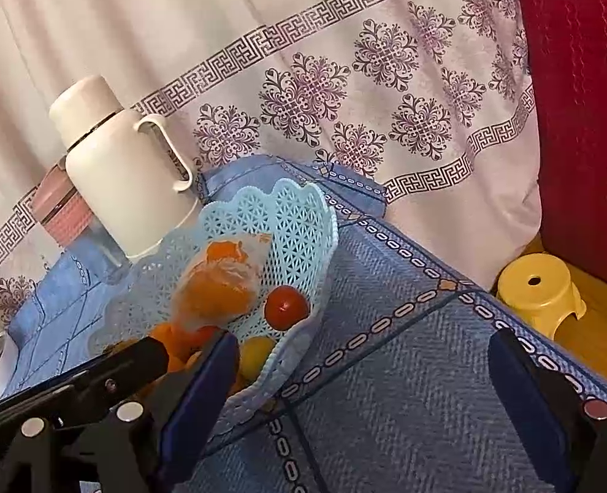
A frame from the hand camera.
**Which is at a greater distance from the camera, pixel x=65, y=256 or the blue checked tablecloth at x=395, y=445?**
Pixel x=65, y=256.

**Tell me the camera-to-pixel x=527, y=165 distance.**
81.3cm.

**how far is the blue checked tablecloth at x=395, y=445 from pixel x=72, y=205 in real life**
45.6cm.

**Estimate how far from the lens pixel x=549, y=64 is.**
68.1cm.

